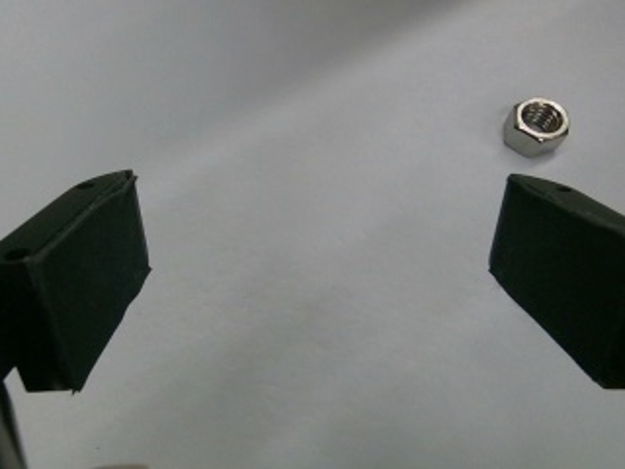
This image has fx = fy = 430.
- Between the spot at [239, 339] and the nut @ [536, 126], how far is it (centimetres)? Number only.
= 14.9
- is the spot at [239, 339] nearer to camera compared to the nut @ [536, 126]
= Yes.
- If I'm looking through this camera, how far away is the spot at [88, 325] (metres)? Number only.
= 0.079
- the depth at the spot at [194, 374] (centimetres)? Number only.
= 15.1
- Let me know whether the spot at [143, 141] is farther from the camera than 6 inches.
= Yes.
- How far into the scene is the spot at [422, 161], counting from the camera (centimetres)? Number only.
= 18.3
